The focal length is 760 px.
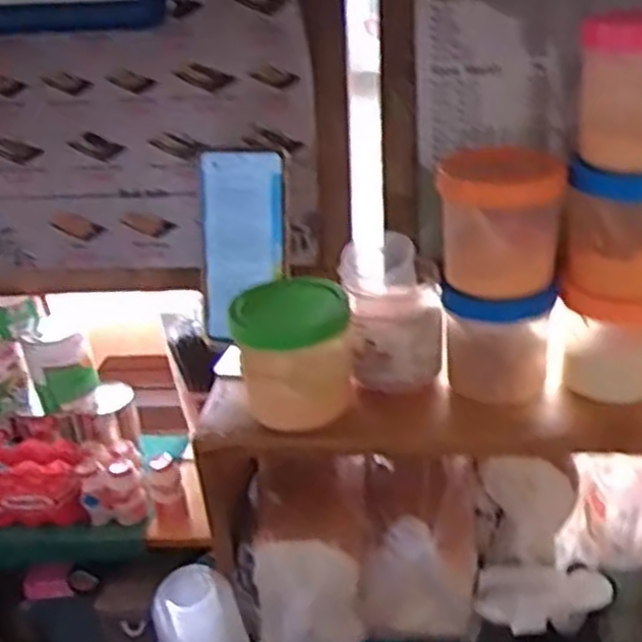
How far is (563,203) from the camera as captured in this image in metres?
0.526

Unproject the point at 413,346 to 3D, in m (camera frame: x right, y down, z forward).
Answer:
(0.074, 0.020, 0.597)

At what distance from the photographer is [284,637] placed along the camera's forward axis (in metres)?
0.644

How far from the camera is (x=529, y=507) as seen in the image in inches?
26.57

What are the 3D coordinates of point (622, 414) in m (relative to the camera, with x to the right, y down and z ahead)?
(0.233, 0.072, 0.572)

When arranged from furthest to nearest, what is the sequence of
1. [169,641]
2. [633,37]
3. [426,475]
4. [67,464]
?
[67,464], [426,475], [169,641], [633,37]

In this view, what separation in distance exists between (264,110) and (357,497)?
33.5 centimetres

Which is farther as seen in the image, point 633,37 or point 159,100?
point 159,100

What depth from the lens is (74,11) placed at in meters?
0.445

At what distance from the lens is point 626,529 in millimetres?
689

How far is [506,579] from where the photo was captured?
67.5 centimetres

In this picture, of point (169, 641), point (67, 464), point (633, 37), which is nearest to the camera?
point (633, 37)

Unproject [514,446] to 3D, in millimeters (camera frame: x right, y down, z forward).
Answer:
(152, 99, 588)

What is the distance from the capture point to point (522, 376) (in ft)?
1.932

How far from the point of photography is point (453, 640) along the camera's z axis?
0.680 m

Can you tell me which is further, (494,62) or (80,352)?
(80,352)

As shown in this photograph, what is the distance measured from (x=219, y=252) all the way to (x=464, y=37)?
25.9 centimetres

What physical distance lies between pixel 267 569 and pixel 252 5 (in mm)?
466

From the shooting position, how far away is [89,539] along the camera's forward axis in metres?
0.934

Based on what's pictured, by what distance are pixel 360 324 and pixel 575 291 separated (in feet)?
0.537

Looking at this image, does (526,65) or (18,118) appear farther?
(18,118)

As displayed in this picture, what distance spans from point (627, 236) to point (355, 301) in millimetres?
208

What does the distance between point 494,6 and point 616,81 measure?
160mm
